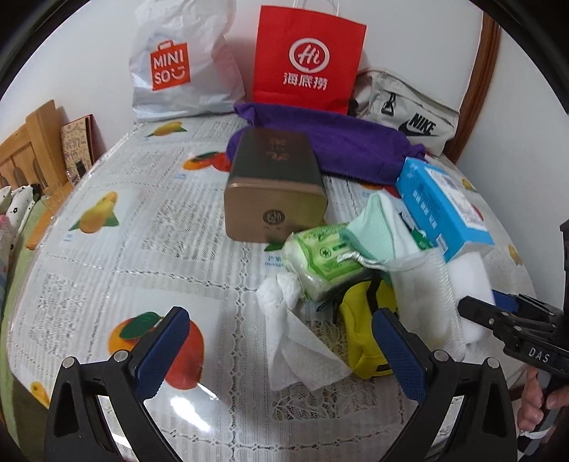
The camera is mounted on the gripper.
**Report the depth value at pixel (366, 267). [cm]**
~14.9cm.

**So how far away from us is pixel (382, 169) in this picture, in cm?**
~27.1cm.

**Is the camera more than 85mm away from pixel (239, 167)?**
Yep.

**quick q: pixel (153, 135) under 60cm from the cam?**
Yep.

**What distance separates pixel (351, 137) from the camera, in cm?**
~39.0cm.

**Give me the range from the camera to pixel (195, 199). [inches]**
~8.8in.

